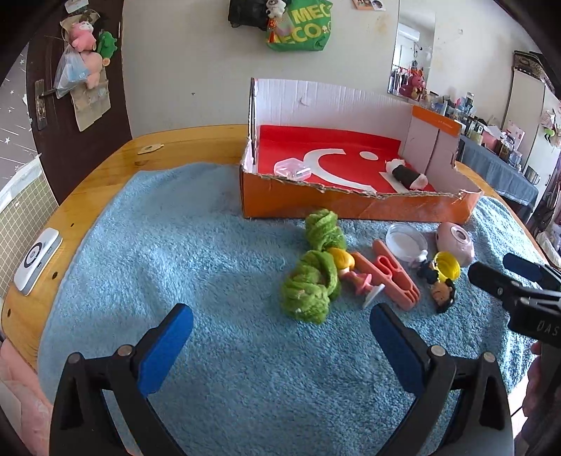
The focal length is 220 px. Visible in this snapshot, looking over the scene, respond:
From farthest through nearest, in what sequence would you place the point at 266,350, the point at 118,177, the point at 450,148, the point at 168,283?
the point at 118,177, the point at 450,148, the point at 168,283, the point at 266,350

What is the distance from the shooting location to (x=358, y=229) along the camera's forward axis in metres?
0.184

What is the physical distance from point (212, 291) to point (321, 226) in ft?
0.286

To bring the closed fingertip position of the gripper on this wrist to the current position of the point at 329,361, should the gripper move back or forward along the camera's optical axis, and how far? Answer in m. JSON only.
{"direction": "back", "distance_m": 0.026}

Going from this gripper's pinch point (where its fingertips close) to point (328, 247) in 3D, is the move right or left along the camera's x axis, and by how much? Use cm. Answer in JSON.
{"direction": "right", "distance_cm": 3.2}

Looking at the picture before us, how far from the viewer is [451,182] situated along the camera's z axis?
0.687 feet

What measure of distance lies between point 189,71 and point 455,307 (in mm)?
1316

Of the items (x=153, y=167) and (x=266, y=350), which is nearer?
(x=266, y=350)

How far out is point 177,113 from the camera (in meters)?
0.952

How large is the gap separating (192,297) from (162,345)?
0.194 ft

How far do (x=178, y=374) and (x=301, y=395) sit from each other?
0.068 meters

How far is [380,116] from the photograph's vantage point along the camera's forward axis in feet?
1.028

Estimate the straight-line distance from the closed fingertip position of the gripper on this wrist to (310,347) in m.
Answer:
0.036

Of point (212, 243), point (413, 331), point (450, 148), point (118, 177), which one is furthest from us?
point (118, 177)

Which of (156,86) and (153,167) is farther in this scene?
(156,86)

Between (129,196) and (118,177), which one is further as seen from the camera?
(118,177)

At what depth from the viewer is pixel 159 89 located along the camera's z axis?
83.0 cm

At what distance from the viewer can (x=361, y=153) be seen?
313mm

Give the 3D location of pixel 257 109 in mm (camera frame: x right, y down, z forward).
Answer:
(-39, -206, 285)

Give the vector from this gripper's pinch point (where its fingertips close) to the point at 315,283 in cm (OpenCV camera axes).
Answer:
(1.9, -1.2, -1.4)

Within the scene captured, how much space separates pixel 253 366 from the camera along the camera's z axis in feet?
0.334

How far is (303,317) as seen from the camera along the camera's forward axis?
112 millimetres

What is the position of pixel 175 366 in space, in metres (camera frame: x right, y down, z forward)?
(-0.061, 0.071, 0.095)

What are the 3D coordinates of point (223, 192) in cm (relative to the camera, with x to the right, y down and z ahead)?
(-6.2, -5.2, 21.5)

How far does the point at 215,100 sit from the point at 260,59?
0.331 meters

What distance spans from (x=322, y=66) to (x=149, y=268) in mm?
1170

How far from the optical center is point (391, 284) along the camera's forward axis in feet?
0.439
